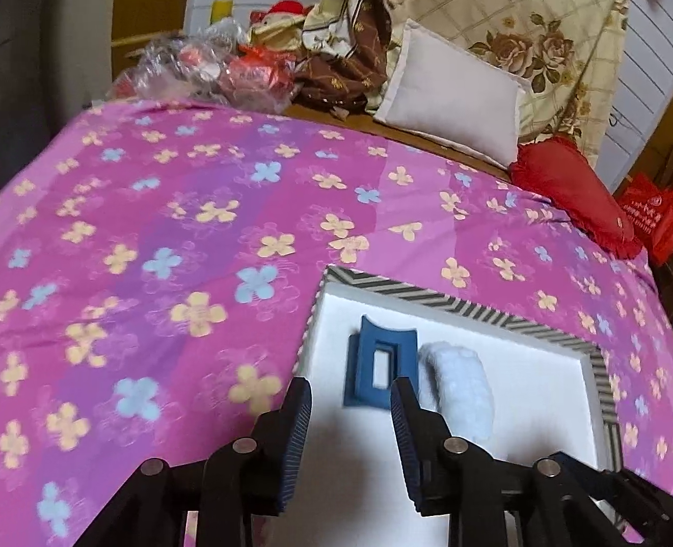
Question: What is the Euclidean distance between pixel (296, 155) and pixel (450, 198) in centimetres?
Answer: 23.7 cm

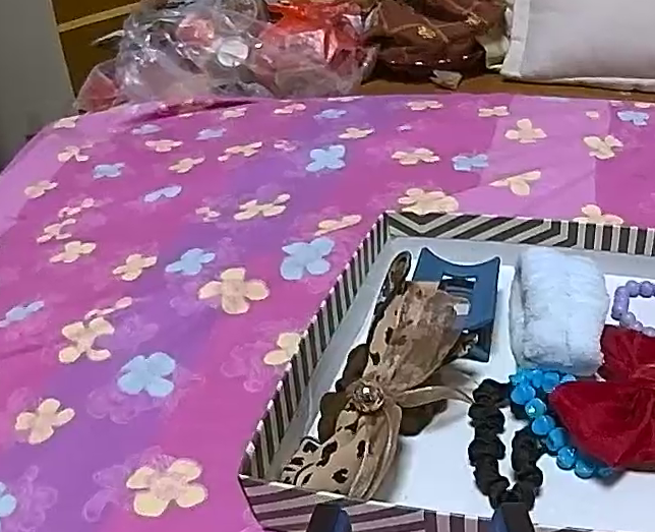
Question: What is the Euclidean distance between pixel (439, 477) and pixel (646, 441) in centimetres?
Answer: 9.4 cm

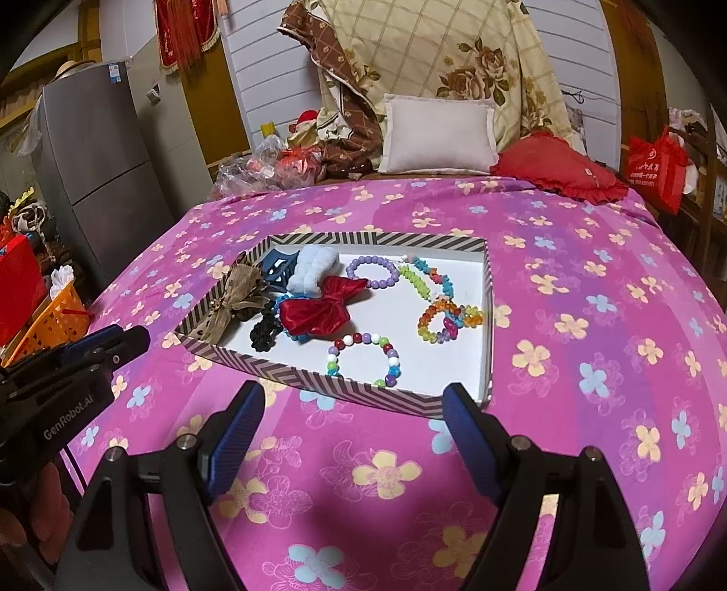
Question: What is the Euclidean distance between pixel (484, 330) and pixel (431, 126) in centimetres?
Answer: 84.9 cm

